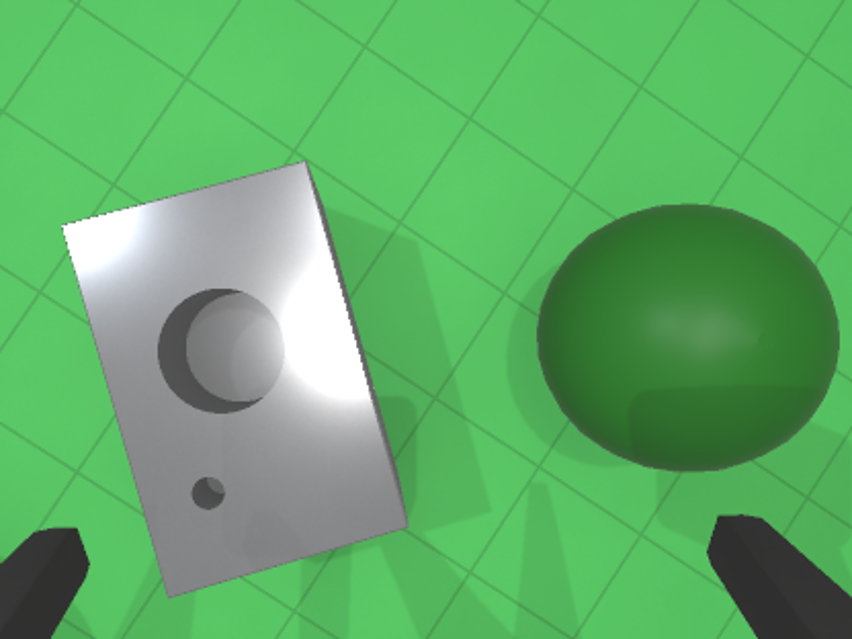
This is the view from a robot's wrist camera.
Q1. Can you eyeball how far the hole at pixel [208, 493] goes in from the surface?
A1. 1.2 cm

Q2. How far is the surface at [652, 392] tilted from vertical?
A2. 52 deg

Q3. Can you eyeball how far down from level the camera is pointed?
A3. 84 deg

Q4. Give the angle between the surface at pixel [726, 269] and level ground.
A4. 26 deg

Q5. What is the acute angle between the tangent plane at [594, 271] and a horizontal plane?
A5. 66 deg

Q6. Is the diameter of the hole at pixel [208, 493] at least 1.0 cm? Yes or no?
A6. no

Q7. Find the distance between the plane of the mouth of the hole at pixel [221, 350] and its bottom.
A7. 1.9 cm

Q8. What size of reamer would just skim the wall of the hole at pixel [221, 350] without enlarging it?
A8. 2.8 cm

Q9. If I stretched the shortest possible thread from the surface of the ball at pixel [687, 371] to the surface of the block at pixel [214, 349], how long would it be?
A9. 4.4 cm

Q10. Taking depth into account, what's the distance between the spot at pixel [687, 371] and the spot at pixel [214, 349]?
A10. 10.9 cm

